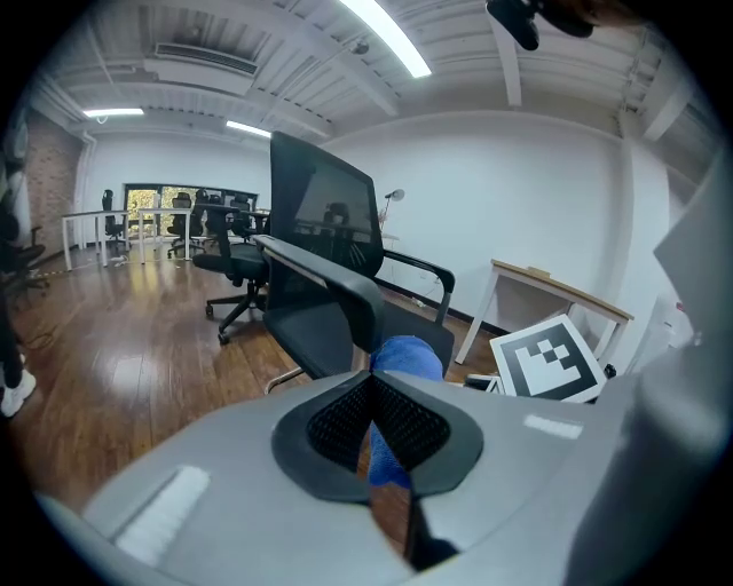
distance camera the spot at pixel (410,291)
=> Looks like 236.3 centimeters.
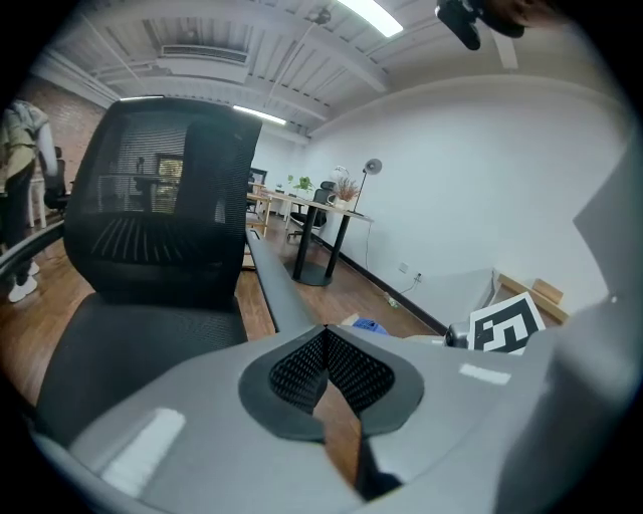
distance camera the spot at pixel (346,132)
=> Looks like 241.8 centimeters.
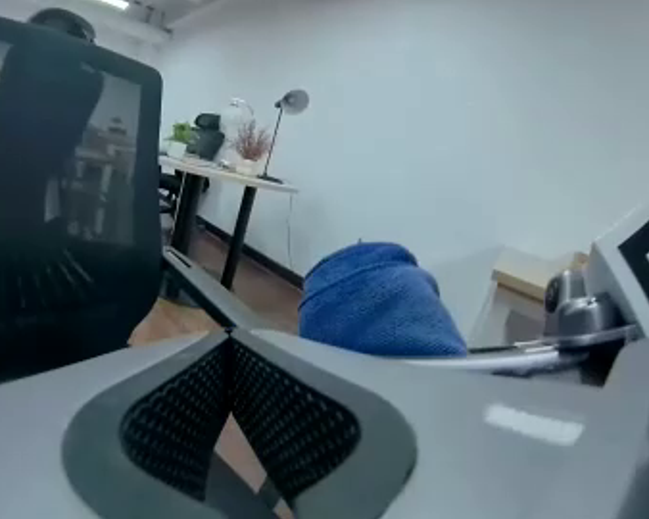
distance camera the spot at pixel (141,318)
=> Looks like 44.3 centimeters.
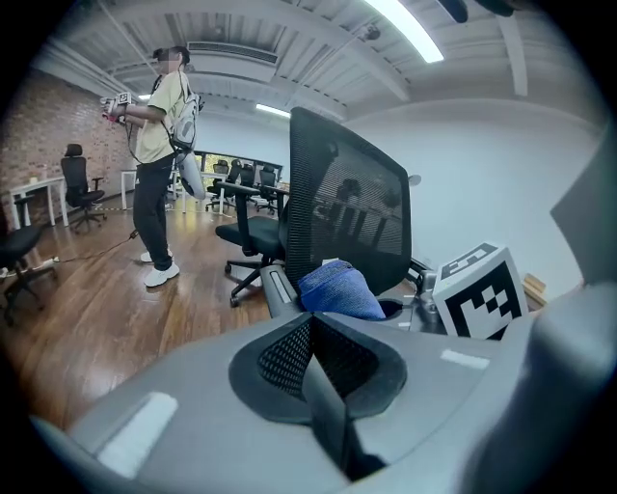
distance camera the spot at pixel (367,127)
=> Looks like 239.5 centimeters.
